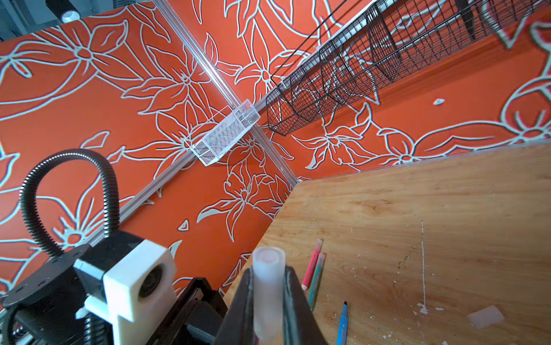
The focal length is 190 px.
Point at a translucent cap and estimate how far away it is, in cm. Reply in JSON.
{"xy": [267, 286], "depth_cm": 8.0}
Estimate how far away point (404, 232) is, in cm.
42.6
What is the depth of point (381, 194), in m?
0.549
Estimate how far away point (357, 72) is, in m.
0.518
